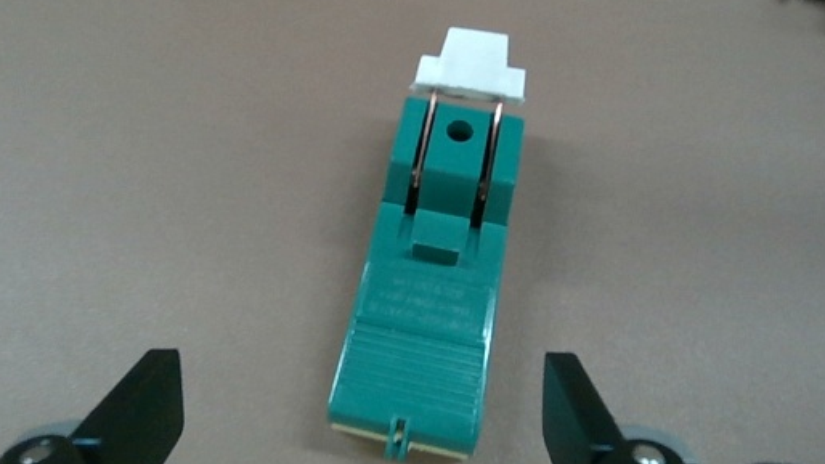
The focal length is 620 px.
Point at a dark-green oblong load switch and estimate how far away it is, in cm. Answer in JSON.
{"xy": [408, 387], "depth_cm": 17.6}
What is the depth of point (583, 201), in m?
0.246
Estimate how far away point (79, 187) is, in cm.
24.2
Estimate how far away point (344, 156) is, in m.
0.254
